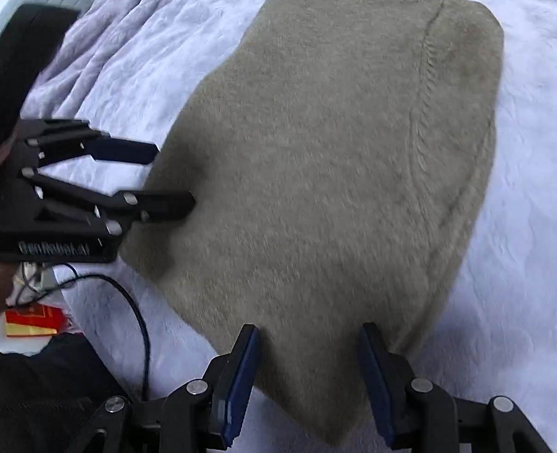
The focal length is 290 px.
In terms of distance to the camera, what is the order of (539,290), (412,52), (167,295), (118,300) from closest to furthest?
(539,290), (412,52), (167,295), (118,300)

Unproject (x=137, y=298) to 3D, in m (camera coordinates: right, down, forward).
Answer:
(-0.108, 0.050, 0.190)

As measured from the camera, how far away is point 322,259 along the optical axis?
124mm

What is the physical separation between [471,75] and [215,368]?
0.592 feet

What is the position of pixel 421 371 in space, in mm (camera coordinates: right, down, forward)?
(59, 59, 96)

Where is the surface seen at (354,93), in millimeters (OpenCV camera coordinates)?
(39, -73, 137)

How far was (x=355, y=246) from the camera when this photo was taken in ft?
0.389

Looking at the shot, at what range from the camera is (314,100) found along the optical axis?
147mm

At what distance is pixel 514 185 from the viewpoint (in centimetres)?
9.2

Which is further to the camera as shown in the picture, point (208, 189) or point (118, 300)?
point (118, 300)

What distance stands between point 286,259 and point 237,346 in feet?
0.160

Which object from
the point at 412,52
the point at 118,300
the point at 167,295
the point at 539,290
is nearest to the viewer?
the point at 539,290

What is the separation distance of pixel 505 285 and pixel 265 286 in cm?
10.9

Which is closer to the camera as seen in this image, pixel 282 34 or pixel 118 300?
pixel 282 34

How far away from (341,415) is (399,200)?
0.099 m

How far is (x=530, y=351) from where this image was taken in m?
0.073

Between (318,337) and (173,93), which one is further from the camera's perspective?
(173,93)

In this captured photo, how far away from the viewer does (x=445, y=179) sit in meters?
0.107

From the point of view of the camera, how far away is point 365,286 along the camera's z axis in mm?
113

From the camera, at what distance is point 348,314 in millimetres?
113

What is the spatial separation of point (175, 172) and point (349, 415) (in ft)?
0.574

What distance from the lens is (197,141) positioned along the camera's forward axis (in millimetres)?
178

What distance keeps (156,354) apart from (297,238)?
5.26 inches
